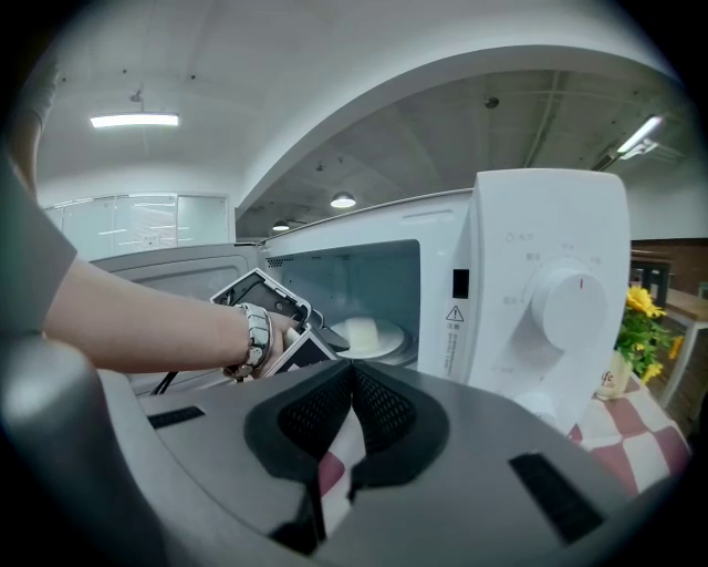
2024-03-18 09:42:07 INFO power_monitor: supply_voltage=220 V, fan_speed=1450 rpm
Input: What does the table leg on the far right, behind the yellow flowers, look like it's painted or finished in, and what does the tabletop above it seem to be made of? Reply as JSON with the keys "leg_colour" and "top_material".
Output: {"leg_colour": "white", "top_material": "wood"}
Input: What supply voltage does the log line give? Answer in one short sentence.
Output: The log gives a supply voltage of 220 V.
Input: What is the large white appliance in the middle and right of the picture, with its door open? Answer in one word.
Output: Microwave
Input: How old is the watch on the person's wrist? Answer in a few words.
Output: Can't tell from the photo.
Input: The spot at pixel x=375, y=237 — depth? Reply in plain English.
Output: The spot at pixel x=375, y=237 sits about 6.0in away.
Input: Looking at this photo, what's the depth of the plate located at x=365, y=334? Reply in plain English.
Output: It's roughly 11.0in from the lens.
